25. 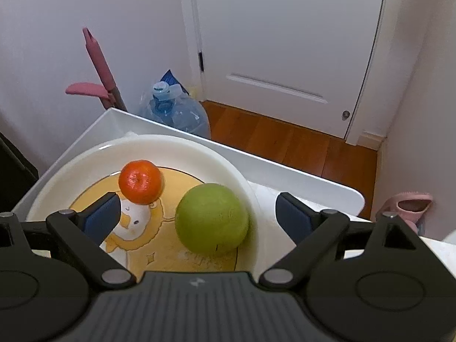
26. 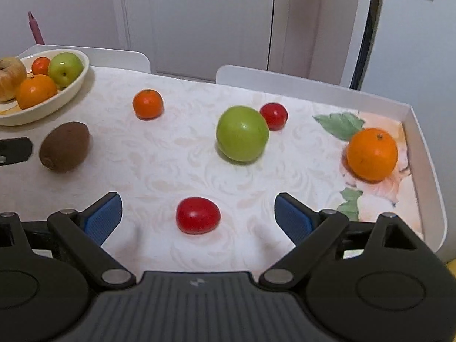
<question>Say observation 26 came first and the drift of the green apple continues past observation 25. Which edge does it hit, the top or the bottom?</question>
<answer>the bottom</answer>
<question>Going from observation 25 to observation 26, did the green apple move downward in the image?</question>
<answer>no</answer>
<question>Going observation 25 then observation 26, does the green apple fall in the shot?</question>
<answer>no</answer>
